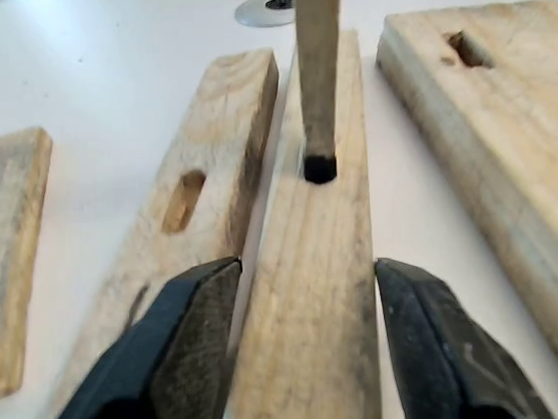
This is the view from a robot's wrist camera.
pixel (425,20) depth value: 17.7 centimetres
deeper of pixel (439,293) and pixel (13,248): Pixel (13,248)
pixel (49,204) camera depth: 15.0 centimetres
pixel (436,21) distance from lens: 17.5 centimetres
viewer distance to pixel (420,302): 6.3 centimetres
